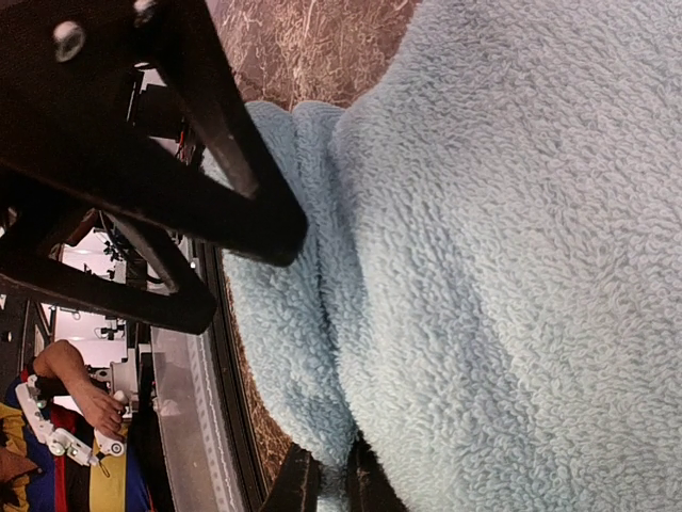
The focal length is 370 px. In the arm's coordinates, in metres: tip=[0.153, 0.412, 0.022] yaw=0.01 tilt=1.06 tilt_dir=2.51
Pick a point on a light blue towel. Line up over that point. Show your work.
Light blue towel: pixel (476, 308)
Spot straight below the gripper: (344, 438)
Gap right in the image ≈ 0.044 m
Gap up in the image ≈ 0.040 m
Image right, in the arm's axes = (cos(yaw), sin(yaw)) = (cos(0.01), sin(0.01)) = (1.000, 0.010)
Image up, in the arm's axes = (-sin(yaw), cos(yaw)) = (-0.010, 1.000)
Move = gap right × image right + gap up × image up = 0.044 × (1.000, 0.010) + 0.040 × (-0.010, 1.000) = (0.044, 0.040) m
New position = tip + move = (0.153, 0.412) + (0.044, 0.040) = (0.197, 0.452) m
Distance to move = √(0.044² + 0.040²) = 0.059 m
Already lined up (within 0.02 m)? 0.059 ≥ 0.02, so no
